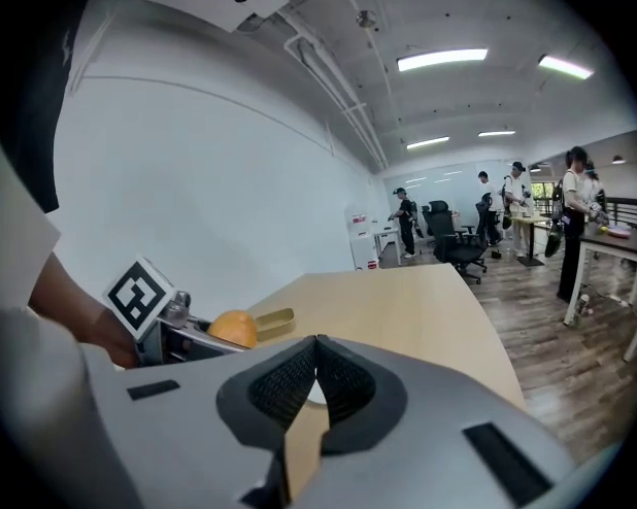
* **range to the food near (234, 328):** 177 millimeters
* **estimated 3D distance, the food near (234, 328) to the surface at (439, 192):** 5560 millimeters
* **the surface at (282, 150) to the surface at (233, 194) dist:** 672 millimeters
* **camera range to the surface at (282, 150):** 1145 millimeters
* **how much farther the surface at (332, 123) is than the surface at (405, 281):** 1577 millimeters
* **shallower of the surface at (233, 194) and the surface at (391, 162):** the surface at (233, 194)
